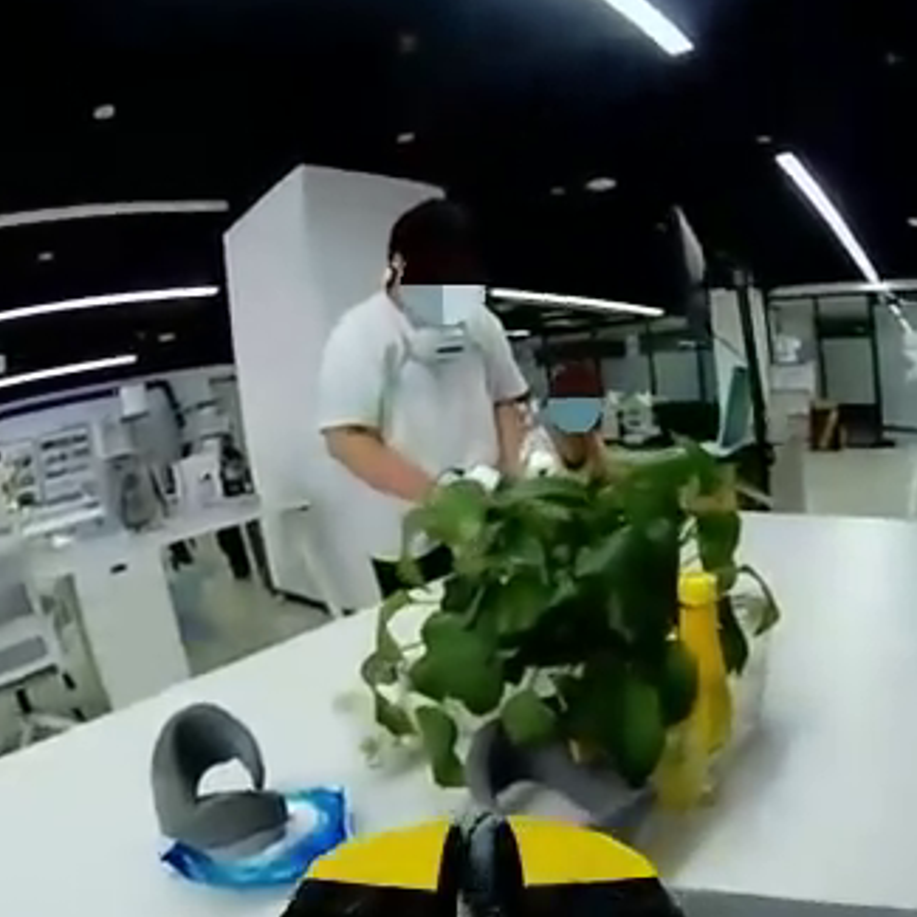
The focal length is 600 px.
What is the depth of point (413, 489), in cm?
118.5
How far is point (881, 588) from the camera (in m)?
0.876
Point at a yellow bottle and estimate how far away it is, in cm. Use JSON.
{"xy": [681, 780], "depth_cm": 46.3}
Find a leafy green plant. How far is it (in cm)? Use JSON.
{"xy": [551, 624], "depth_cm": 44.7}
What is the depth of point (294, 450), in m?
3.162
